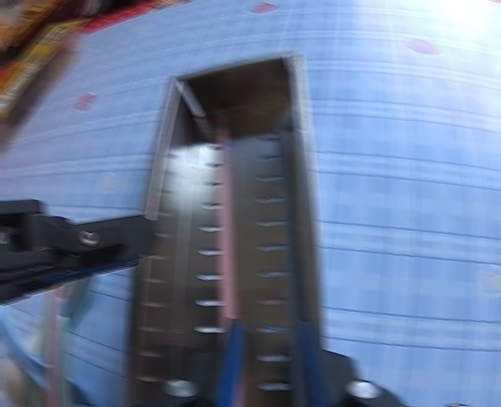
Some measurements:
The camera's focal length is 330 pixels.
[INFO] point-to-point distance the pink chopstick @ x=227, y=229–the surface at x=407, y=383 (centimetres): 14
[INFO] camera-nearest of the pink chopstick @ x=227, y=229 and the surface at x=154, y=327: surface at x=154, y=327
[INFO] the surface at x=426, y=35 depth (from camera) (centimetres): 25
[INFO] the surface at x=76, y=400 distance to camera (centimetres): 16
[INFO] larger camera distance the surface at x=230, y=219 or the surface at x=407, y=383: surface at x=230, y=219
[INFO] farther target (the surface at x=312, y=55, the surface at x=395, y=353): surface at x=312, y=55
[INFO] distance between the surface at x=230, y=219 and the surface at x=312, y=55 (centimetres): 17
